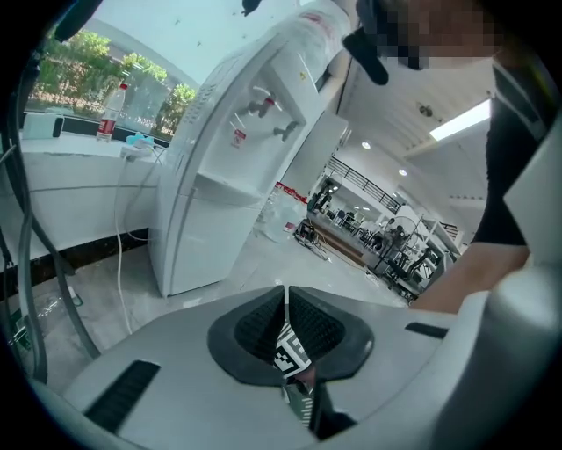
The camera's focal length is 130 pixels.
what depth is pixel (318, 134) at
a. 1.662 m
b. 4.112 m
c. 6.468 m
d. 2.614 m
a
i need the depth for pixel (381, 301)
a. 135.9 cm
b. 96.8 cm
a
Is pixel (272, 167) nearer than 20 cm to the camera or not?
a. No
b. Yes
a
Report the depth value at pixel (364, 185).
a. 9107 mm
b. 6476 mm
b
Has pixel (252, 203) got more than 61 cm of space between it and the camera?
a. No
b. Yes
a
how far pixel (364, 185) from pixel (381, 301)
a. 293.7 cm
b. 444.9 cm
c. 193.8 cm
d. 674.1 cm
d
